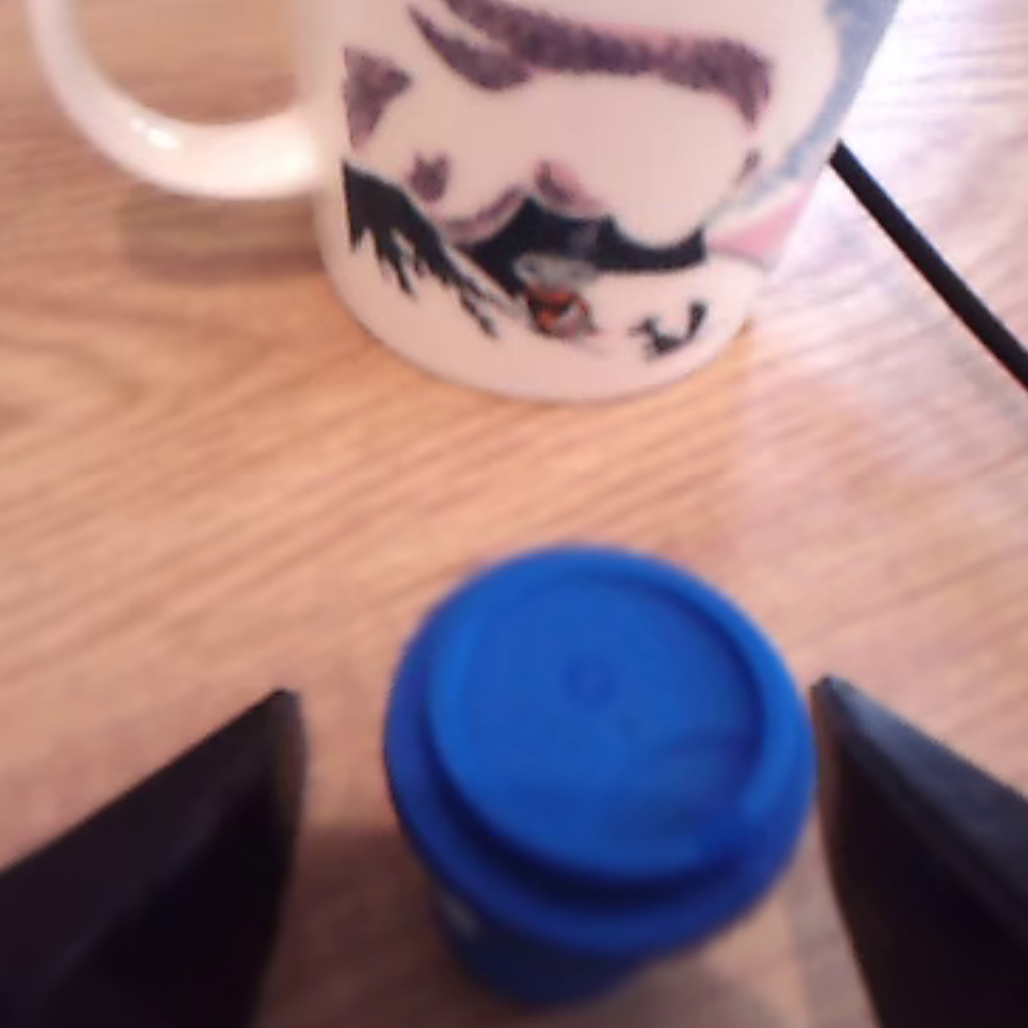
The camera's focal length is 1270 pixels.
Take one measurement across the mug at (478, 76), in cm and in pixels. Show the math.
Physical size ≈ 9.8 cm
Opposite edges: (46, 76), (862, 76)
Size in pixels = 862 - 46 = 816 px
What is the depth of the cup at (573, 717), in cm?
10.6
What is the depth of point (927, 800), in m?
0.101
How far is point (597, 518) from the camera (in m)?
0.173
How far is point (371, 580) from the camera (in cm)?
16.3
